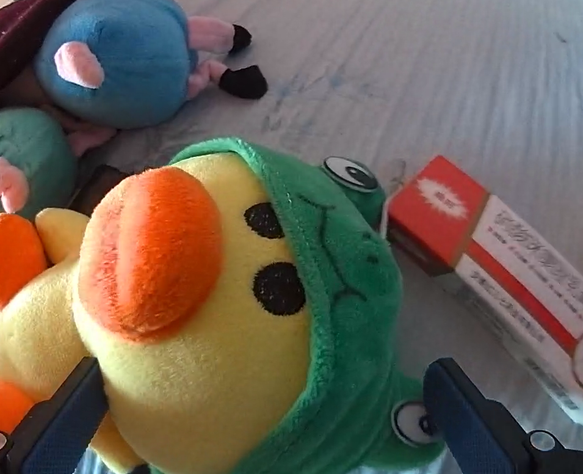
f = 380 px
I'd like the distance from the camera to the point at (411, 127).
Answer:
~0.183 m.
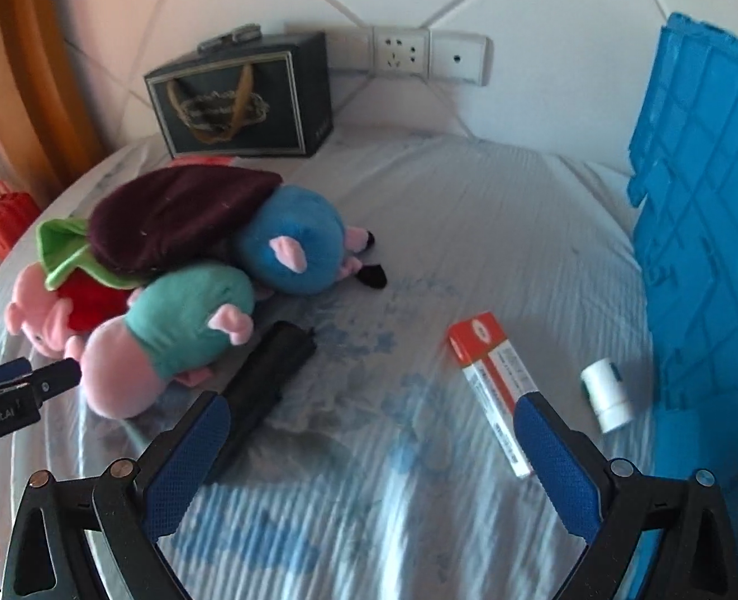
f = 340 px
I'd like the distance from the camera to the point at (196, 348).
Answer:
~0.220 m.
